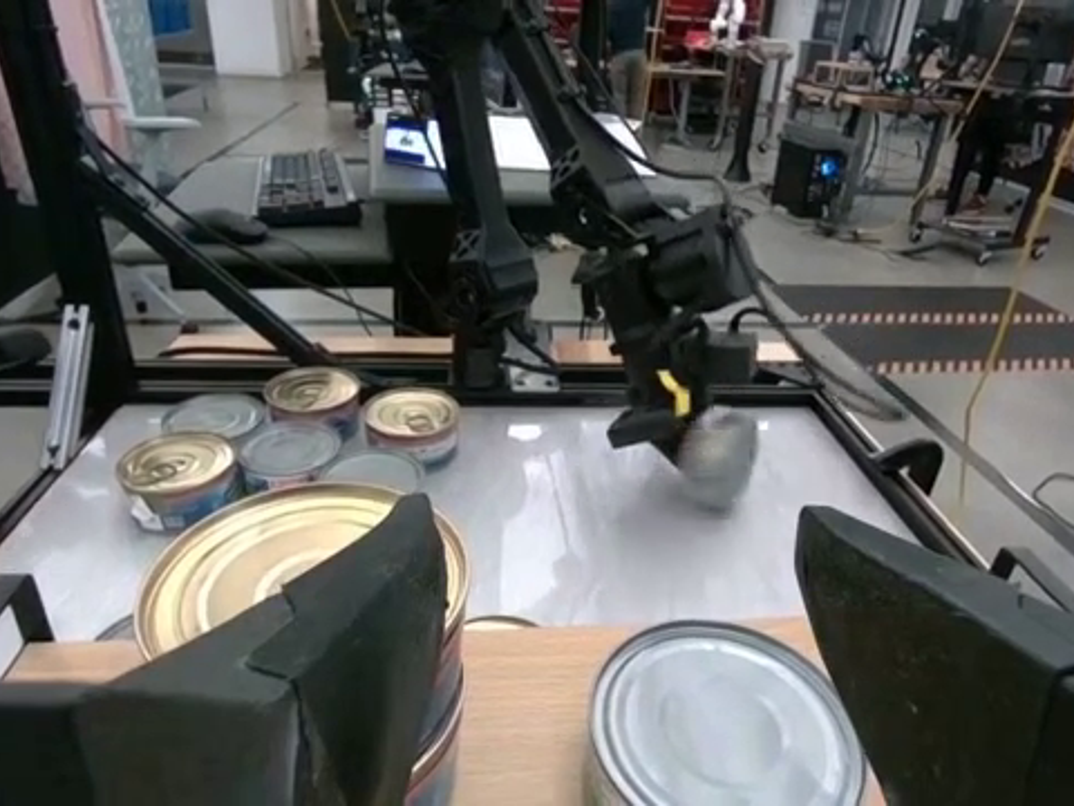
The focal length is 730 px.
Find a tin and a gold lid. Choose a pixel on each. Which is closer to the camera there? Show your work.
Tin: pixel (312, 392), depth ≈ 69.6 cm
Gold lid: pixel (173, 462), depth ≈ 57.4 cm
Comparison: 57.4 < 69.6
Answer: gold lid
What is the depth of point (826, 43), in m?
5.249
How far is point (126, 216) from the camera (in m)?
0.649
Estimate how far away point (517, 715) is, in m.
0.264
